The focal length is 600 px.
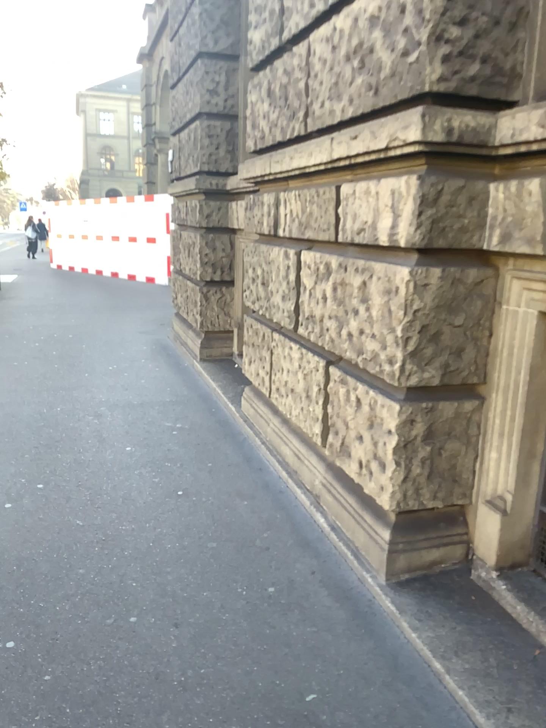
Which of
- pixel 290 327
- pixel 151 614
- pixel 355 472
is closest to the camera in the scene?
pixel 151 614

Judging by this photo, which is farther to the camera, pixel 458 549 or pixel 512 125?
pixel 458 549

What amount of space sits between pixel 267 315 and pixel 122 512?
149cm

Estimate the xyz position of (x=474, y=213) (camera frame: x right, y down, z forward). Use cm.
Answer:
(72, -50, 212)

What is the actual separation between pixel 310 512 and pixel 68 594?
1.20 meters

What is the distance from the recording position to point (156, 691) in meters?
1.90

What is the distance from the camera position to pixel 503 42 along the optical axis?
6.65ft

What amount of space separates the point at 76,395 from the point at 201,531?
99.9 inches

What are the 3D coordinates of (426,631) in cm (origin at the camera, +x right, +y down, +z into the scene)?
(54, 97, 211)

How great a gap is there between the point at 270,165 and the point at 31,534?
7.83ft

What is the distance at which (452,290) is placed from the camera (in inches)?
86.5

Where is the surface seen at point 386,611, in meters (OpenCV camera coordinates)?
(0.43, 0.96, 2.25)

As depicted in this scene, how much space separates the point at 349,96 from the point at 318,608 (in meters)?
2.06

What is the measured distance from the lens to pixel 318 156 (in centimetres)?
286

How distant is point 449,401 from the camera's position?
2301mm

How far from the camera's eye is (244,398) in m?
4.42

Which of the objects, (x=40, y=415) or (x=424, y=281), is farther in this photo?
(x=40, y=415)

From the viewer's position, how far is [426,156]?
220 centimetres

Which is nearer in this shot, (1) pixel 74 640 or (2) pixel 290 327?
(1) pixel 74 640

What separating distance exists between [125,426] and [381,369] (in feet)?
8.03

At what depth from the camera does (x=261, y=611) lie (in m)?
2.28

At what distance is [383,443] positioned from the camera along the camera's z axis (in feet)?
7.84

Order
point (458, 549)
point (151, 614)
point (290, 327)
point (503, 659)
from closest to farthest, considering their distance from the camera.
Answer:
point (503, 659)
point (151, 614)
point (458, 549)
point (290, 327)
